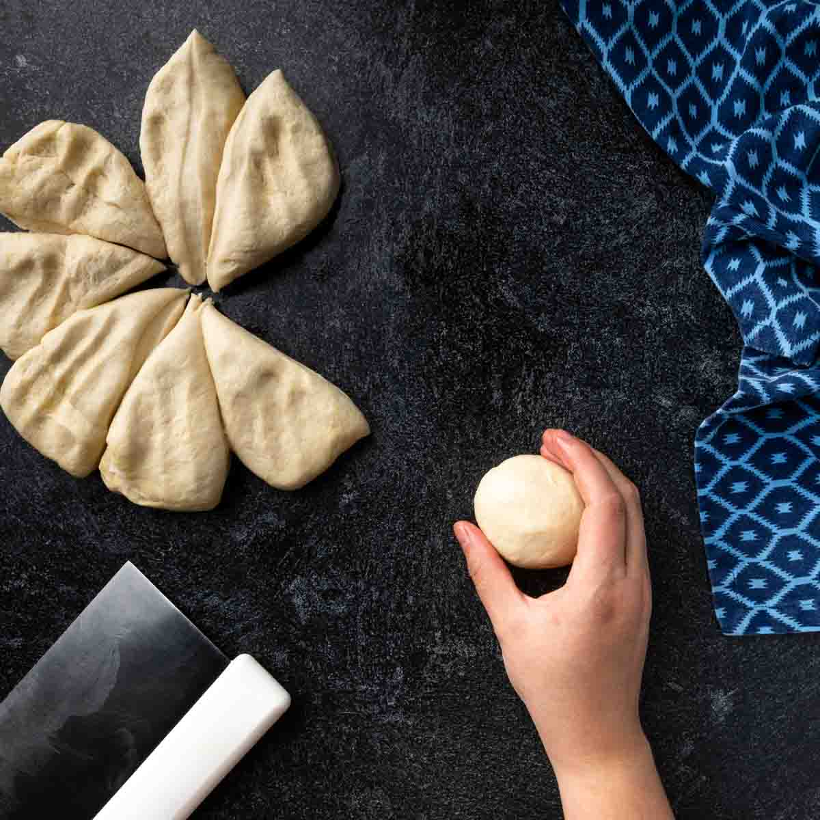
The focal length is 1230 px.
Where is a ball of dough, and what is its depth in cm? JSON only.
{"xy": [529, 512], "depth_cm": 58.4}
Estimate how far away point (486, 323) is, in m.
0.627
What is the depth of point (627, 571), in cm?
57.3
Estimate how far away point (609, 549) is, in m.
0.561
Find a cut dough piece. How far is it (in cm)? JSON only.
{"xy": [188, 147], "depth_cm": 61.0}
